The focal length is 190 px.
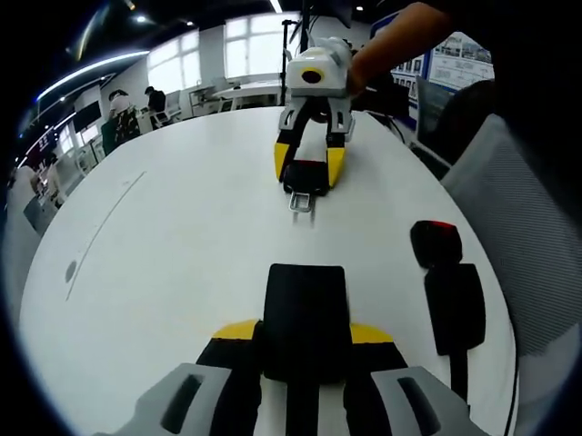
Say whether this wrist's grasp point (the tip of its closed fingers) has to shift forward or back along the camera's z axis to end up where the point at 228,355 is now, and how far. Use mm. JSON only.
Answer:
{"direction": "back", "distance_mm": 48}

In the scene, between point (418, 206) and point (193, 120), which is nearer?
point (418, 206)

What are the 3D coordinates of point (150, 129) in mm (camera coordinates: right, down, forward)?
(-2993, -2045, 2544)

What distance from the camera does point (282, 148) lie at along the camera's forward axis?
221mm

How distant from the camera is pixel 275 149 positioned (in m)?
0.22

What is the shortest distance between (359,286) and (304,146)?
264mm

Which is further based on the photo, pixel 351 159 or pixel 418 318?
pixel 351 159

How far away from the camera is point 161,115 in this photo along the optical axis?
254.7 centimetres

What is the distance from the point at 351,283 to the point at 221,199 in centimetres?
17.5

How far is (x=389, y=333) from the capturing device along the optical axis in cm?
11.7

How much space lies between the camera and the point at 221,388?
0.05 metres

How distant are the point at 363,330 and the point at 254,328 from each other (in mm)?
60

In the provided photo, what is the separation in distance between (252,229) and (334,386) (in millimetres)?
155

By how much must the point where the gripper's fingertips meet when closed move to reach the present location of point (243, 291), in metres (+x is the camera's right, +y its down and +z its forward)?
(-0.049, -0.012, 0.026)

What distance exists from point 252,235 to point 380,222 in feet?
0.44

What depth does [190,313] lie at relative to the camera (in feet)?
0.41

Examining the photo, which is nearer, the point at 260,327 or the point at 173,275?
the point at 260,327

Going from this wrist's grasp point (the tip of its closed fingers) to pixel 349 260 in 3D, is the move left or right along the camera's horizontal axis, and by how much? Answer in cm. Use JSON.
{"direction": "right", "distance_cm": 3.9}

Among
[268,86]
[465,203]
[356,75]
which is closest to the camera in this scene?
[356,75]

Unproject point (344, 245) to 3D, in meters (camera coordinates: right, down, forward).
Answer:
(0.040, 0.013, 0.173)

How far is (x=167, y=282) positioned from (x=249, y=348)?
119 millimetres

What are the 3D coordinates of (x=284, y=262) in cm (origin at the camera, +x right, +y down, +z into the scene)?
(-1.4, 2.6, 16.1)

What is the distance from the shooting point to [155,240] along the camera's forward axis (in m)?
0.17

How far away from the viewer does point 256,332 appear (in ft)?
0.29

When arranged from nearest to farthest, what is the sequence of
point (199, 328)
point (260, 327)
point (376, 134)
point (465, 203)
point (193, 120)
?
point (260, 327)
point (199, 328)
point (465, 203)
point (376, 134)
point (193, 120)

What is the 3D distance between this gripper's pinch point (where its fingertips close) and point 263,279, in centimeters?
5.2

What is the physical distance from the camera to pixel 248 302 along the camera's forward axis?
13.6 centimetres
